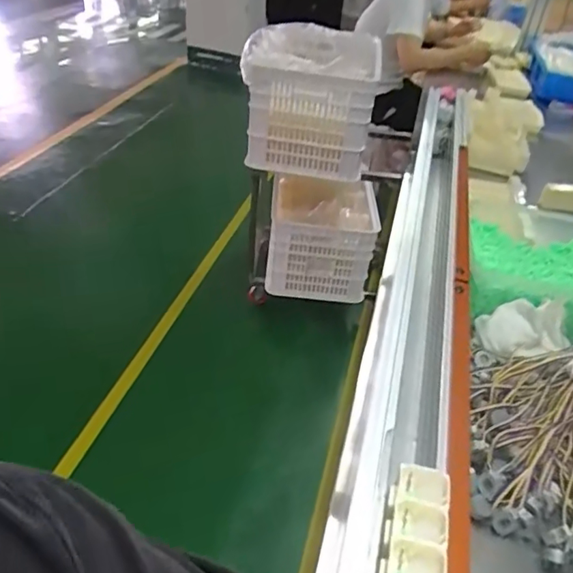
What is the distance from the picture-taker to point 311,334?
2.13 m

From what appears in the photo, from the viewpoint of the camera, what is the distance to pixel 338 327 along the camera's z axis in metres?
2.08

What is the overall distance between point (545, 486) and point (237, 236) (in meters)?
1.83

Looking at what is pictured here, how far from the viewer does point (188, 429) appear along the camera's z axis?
208.5 cm

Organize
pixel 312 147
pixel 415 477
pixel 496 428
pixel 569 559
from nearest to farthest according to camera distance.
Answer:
pixel 415 477, pixel 569 559, pixel 496 428, pixel 312 147

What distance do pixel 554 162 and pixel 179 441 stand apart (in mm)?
1649

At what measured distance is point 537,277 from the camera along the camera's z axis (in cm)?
83.4

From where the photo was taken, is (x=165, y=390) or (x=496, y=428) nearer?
(x=496, y=428)

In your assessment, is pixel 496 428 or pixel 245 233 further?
pixel 245 233

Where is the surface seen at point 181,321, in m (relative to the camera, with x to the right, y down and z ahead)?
(-0.444, 0.148, 2.215)

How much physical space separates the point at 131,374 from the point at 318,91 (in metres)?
1.10

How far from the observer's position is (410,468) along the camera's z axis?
47.1cm

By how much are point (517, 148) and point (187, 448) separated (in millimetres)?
1569

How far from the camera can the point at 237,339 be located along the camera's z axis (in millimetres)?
2190

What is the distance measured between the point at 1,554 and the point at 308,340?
199.9 centimetres

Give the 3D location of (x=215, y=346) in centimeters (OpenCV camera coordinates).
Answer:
(-29.4, 25.1, 218.7)

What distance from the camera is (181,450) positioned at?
6.808 ft

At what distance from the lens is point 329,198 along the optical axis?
6.663 ft

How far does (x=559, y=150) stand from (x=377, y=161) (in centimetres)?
127.5

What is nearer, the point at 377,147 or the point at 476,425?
the point at 476,425

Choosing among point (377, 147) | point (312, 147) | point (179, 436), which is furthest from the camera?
point (377, 147)

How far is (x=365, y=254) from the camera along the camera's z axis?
184.8cm

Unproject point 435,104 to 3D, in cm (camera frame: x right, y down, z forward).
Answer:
(38.0, -46.5, 134.0)
